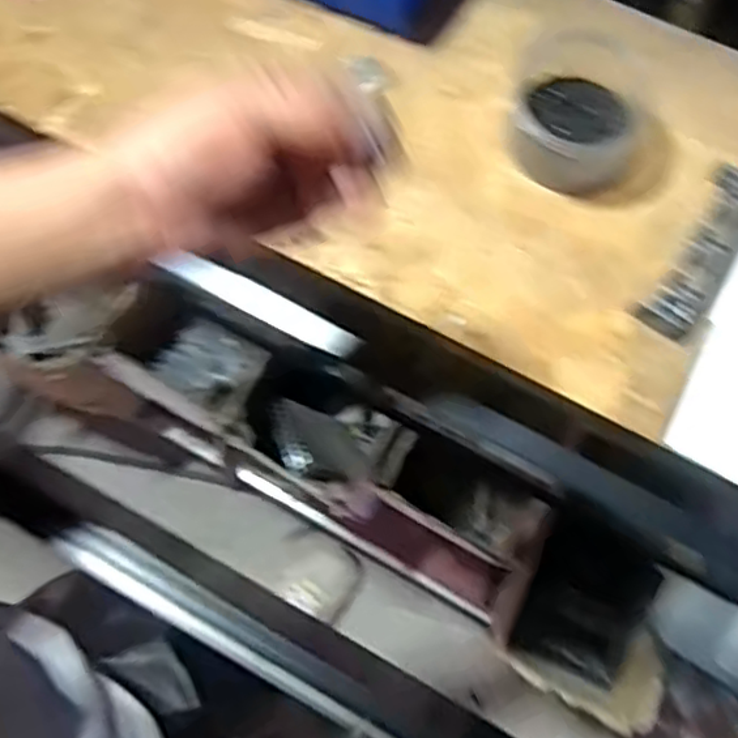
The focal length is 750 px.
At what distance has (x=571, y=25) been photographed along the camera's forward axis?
0.634m

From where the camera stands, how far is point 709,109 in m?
0.615

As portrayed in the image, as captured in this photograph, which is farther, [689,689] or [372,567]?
[372,567]

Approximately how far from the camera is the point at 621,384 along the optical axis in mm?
577

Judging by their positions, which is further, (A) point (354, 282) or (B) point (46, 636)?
(A) point (354, 282)

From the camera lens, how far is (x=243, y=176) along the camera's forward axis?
328 millimetres

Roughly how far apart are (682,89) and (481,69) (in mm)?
184

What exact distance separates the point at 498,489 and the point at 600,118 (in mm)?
802

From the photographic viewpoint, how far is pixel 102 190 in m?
0.339

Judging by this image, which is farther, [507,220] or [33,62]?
[33,62]

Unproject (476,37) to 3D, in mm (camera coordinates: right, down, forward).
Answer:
(99, -309, 651)

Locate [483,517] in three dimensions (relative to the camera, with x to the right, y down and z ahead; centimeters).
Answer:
(19.9, 24.3, 131.3)

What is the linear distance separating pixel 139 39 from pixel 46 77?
0.089 meters

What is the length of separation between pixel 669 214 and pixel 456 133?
0.647 ft

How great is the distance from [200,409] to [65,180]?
0.729 meters

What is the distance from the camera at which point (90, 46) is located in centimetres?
68.6

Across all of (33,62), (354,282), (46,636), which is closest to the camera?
(46,636)

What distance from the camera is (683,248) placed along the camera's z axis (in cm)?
58.0

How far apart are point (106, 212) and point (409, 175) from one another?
13.48 inches

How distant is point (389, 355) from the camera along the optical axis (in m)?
0.794

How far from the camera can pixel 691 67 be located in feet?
2.035

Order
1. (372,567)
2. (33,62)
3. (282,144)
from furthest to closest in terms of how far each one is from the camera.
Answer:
(372,567) > (33,62) > (282,144)

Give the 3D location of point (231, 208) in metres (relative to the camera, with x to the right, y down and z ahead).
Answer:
(-0.062, -0.075, 0.344)
